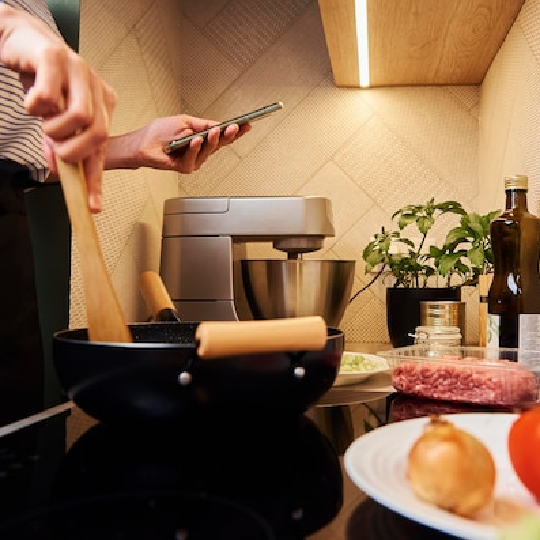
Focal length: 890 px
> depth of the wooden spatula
34.1 in
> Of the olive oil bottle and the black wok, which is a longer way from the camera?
the olive oil bottle
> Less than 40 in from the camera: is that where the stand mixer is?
nope
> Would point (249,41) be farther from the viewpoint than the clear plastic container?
yep
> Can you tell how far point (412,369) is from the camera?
44.6 in
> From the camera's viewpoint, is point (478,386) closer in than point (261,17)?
yep
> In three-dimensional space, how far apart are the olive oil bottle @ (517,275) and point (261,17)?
44.7 in
